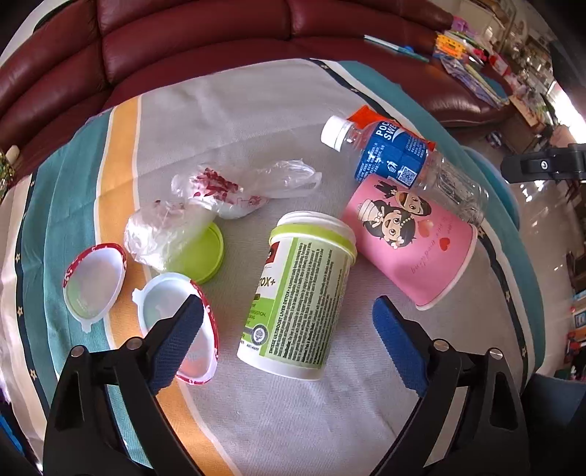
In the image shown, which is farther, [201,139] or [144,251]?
[201,139]

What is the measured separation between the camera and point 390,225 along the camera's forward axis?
125 millimetres

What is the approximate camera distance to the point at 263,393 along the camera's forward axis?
0.407ft

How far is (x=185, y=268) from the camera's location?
145 millimetres

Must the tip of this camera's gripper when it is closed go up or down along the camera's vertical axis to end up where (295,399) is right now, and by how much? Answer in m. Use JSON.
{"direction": "down", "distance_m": 0.074}

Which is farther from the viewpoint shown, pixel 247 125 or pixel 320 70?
pixel 320 70

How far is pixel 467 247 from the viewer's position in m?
0.102

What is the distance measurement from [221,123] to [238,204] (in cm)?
13.7

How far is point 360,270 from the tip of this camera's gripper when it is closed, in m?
0.069

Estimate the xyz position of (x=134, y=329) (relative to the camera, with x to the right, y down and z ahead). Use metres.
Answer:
(-0.115, 0.069, 0.132)

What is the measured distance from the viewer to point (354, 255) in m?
0.123

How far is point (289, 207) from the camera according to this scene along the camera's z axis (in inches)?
7.29

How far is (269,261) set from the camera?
0.404 ft

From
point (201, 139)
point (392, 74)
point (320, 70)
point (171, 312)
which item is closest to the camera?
point (171, 312)

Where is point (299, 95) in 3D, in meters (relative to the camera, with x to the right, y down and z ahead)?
(0.019, -0.194, 0.262)

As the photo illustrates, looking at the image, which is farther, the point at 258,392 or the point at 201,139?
the point at 201,139

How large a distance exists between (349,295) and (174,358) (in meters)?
0.125

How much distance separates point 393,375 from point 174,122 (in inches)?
13.56

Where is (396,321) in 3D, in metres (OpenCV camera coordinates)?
(0.047, 0.036, 0.083)

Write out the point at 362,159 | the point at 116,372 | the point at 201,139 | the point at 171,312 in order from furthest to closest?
the point at 201,139 → the point at 362,159 → the point at 171,312 → the point at 116,372

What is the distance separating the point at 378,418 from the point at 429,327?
84 millimetres

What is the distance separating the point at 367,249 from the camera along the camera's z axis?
0.460 feet

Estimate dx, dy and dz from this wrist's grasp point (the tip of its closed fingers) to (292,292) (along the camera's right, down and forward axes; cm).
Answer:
(0.3, -0.8, -2.3)

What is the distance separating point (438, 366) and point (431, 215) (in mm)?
94

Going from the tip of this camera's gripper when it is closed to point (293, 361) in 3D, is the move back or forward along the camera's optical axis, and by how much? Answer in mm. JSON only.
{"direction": "back", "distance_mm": 36}

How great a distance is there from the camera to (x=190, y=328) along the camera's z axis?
0.092 meters

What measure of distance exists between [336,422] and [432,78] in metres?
1.003
